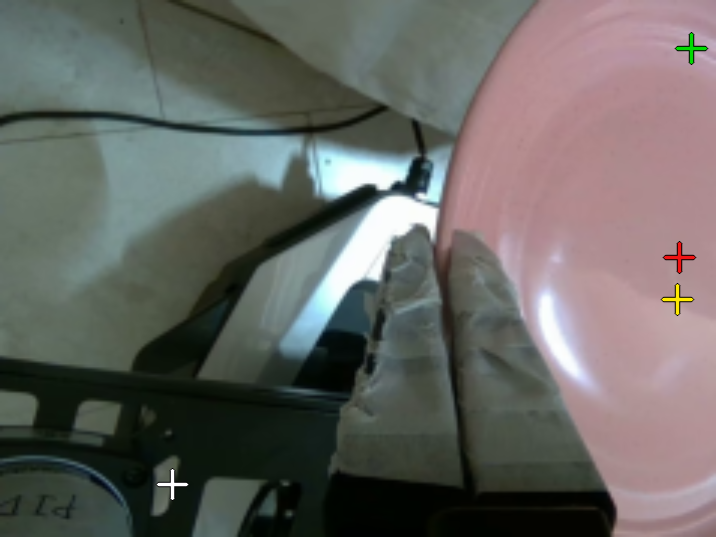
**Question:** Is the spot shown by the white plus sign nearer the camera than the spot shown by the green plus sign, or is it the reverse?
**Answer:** the spot shown by the green plus sign

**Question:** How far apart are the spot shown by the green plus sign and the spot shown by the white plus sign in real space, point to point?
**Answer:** 29.5 cm

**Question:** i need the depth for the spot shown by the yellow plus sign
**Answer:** 17.3 cm

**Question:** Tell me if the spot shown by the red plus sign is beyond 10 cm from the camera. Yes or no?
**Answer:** yes

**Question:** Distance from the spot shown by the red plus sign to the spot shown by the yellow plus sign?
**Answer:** 1.4 cm

